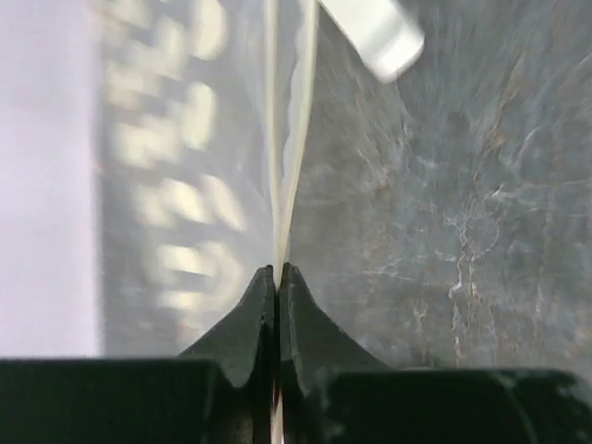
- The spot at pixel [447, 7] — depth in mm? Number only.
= 234
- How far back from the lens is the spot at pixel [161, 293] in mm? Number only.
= 409
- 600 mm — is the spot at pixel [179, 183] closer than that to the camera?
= Yes.
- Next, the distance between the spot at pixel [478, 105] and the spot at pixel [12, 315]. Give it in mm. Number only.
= 415
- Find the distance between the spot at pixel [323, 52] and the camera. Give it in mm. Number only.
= 274
